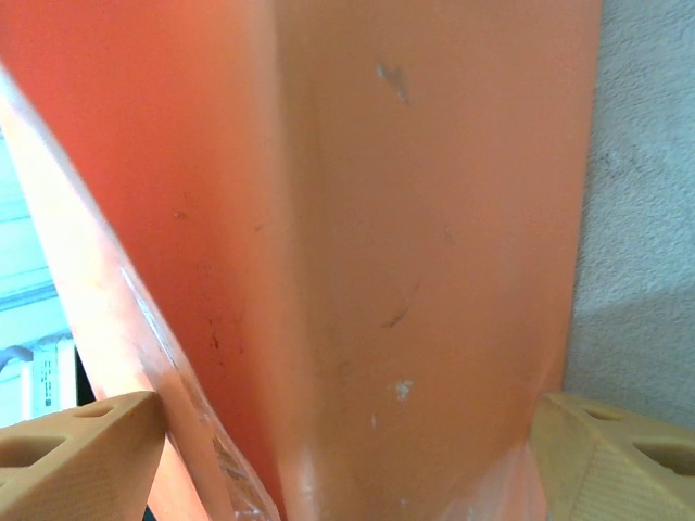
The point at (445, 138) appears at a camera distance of 0.081 meters.
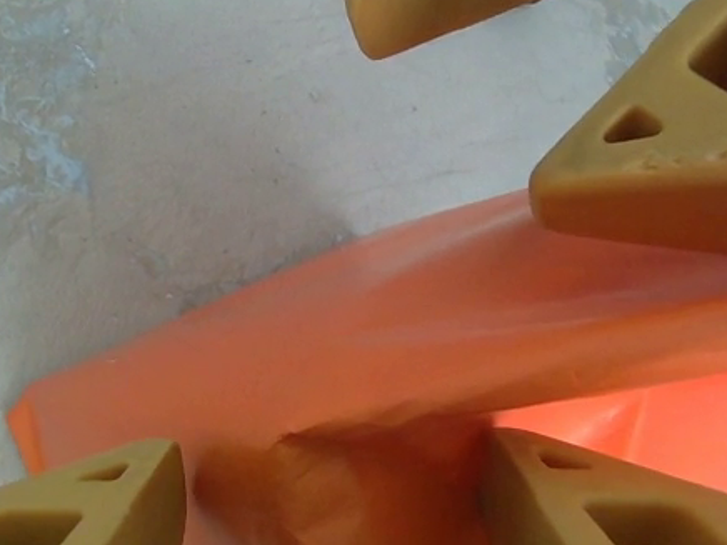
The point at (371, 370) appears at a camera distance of 0.089 meters.
